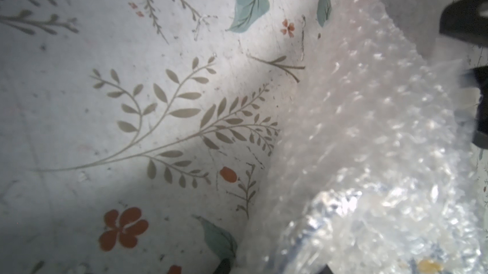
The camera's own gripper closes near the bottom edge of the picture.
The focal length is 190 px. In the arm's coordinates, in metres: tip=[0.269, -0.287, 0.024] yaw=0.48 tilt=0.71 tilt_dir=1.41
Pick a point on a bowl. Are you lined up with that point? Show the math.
Bowl: at (413, 270)
Spot straight below the gripper: (260, 259)
Offset right in the picture ~ 0.075 m
Offset up in the picture ~ -0.006 m
Picture right, in the arm's axes = (cos(yaw), sin(yaw)) = (cos(0.48), sin(0.48)) = (0.887, 0.462)
Picture up, in the arm's axes = (-sin(yaw), cos(yaw)) = (-0.462, 0.887)
Move = offset right * picture right + offset up * picture up = 0.075 * (0.887, 0.462) + (-0.006) * (-0.462, 0.887) = (0.069, 0.029) m
Goal = tip + move = (0.269, -0.287) + (0.069, 0.029) = (0.338, -0.258) m
Distance to move = sqrt(0.069**2 + 0.029**2) = 0.075 m
Lined up (within 0.02 m)? 0.075 >= 0.02, so no
